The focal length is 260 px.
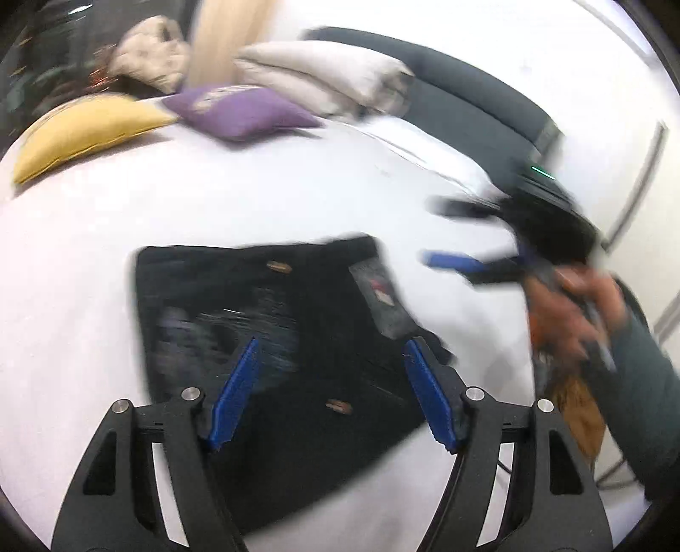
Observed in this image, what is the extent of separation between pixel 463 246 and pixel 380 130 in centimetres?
86.0

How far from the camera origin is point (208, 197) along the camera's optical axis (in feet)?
1.125

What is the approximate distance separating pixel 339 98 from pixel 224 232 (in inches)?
44.35

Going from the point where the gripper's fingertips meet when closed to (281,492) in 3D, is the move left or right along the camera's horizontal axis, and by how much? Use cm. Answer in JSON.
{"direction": "left", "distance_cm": 3.1}

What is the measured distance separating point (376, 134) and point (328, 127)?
0.245 meters

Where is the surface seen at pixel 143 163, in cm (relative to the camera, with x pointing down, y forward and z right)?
(-21.0, 36.5, -36.0)

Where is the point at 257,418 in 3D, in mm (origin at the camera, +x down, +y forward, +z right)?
(92, 146, -49)

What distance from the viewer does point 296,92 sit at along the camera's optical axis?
1.094 m

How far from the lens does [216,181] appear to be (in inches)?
15.04

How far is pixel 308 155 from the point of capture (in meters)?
0.607

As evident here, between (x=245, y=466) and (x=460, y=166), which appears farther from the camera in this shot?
(x=460, y=166)

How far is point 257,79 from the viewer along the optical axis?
1141 mm

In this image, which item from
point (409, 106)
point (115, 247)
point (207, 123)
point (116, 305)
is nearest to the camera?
point (116, 305)

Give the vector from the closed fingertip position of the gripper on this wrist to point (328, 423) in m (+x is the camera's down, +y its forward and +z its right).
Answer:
(0.067, 0.029, -0.004)

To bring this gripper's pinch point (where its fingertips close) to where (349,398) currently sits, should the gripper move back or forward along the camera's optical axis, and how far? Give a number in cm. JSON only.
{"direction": "forward", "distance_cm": 4.8}

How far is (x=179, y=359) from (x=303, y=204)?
0.311m

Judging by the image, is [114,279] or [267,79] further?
[267,79]

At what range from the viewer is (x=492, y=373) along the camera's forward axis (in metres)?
0.257

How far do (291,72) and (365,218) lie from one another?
46.64 inches

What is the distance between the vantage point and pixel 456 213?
0.169m

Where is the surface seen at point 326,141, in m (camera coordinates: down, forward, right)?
(-0.433, 0.774, -0.025)

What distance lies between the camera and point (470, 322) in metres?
0.318

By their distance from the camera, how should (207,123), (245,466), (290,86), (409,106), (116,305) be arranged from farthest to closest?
(409,106)
(290,86)
(207,123)
(116,305)
(245,466)

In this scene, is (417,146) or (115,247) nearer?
(115,247)

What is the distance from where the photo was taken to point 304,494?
0.119 meters

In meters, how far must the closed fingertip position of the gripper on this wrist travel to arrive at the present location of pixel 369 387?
0.084

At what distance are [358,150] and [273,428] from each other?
0.849 meters
